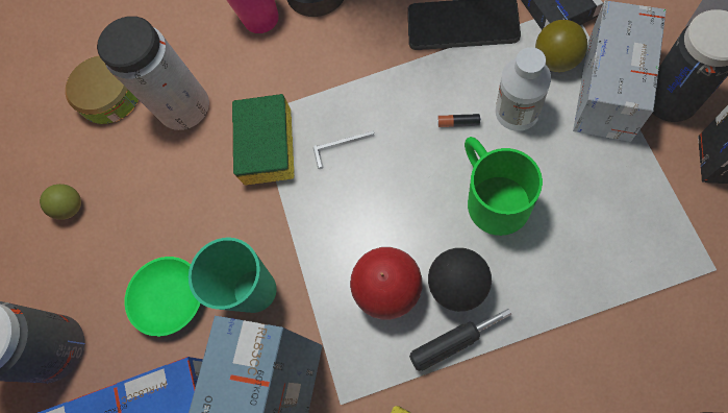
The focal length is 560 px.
How far away from the viewer does the phone at <463, 23> sit, in m? Round it. Reply in plain English. 0.71 m or so.
Camera-to-sponge at <262, 140> range, in m? Round it. Reply in plain English. Approximately 0.67 m.
I'd like the distance from the camera to pixel <479, 163>. [m] Round it. Reply in plain English. It's about 0.58 m away.
Please report the distance between the lens and pixel <90, 193>. [m] Round it. Reply in plain English. Pixel <90, 193> sits about 0.72 m away.
In this picture, how far from the camera is the battery at <459, 120>, in m? Round it. Reply in plain English. Roughly 0.67 m from the viewpoint.
